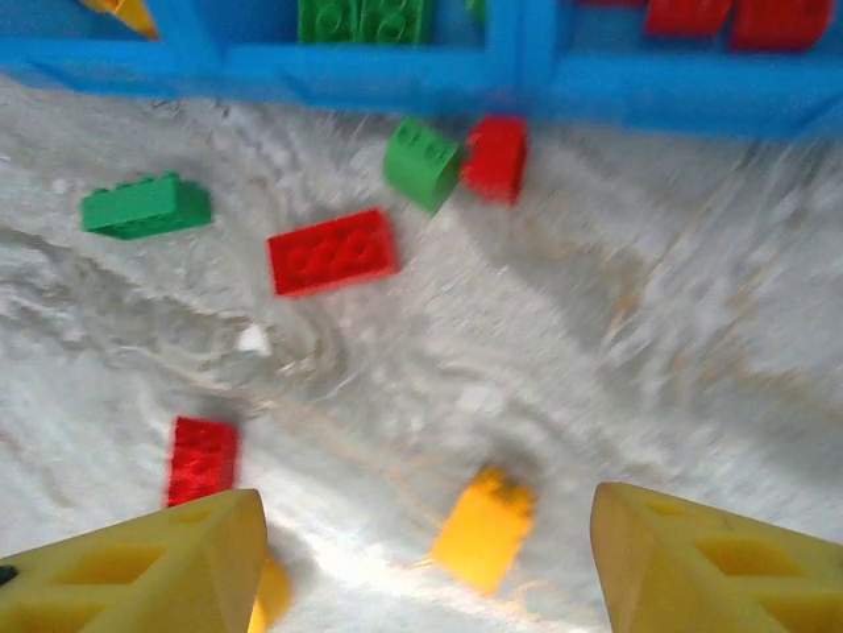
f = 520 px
Were the green brick at pixel column 148, row 207 dragged directly toward the gripper, would it drift right or left in this view?
(A) right
(B) left
A

If a cloth is pulled across the picture starting from the right edge, which gets covered first: the green brick at pixel column 148, row 207 or the red lego at pixel column 349, row 249?
(A) the green brick
(B) the red lego
B

